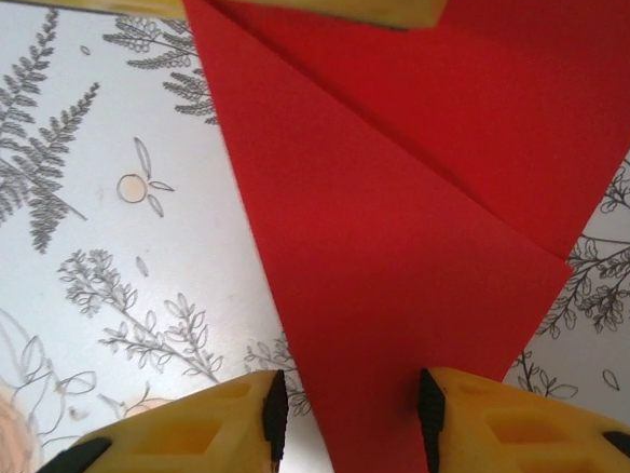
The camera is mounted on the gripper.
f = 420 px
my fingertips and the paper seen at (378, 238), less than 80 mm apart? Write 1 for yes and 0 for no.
1
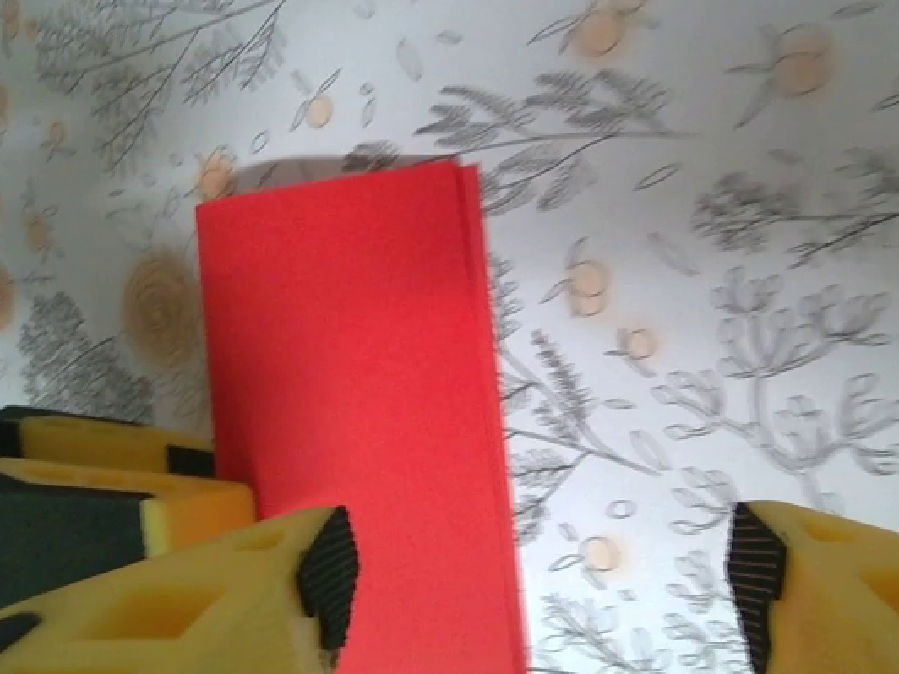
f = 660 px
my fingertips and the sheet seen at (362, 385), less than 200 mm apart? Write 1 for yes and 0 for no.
1
